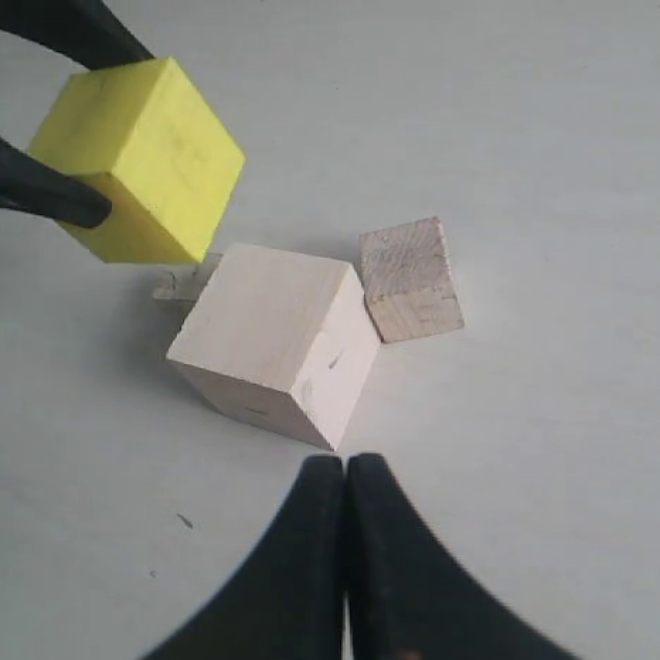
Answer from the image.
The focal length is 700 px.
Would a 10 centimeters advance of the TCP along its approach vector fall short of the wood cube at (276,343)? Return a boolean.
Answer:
True
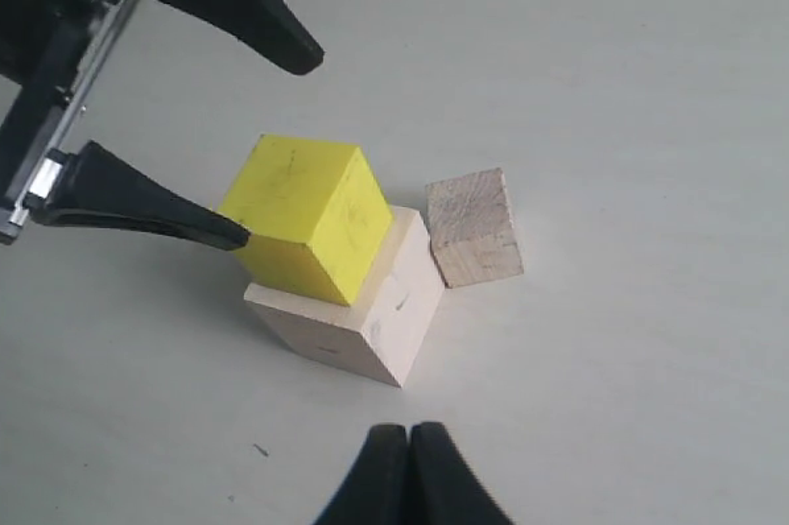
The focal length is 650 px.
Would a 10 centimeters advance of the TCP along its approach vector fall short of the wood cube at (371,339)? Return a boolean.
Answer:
True
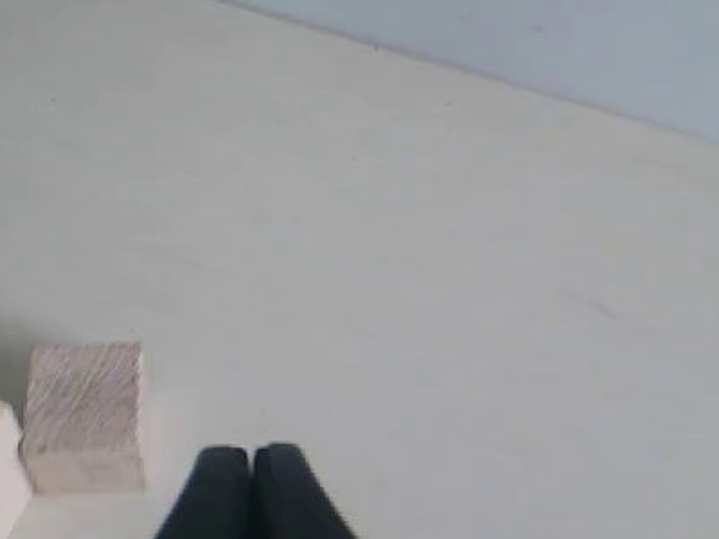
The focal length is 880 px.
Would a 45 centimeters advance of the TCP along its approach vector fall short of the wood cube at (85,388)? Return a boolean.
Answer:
False
